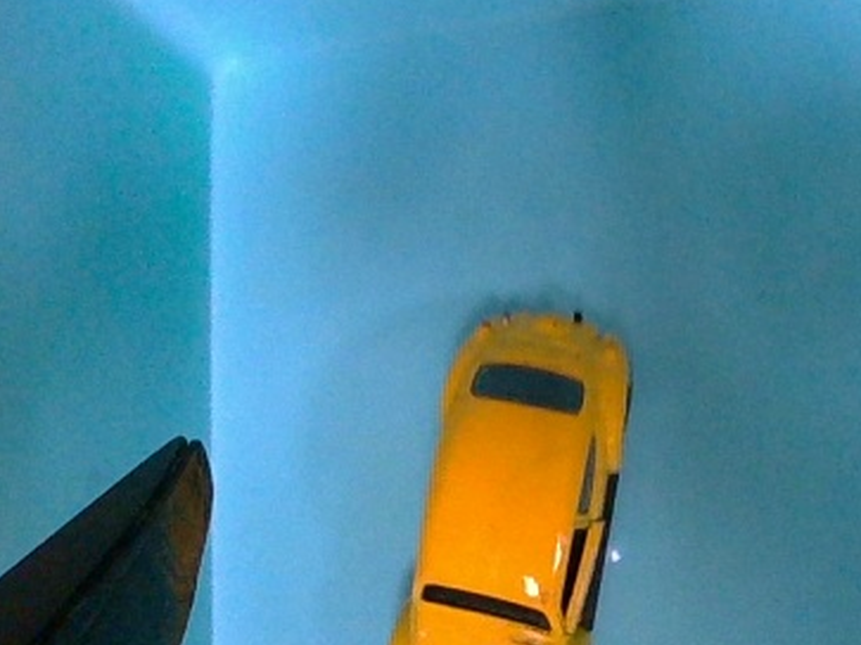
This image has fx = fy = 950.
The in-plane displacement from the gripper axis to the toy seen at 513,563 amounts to 0.004 m to the left and 0.087 m down.
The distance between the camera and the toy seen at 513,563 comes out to 0.197 m.
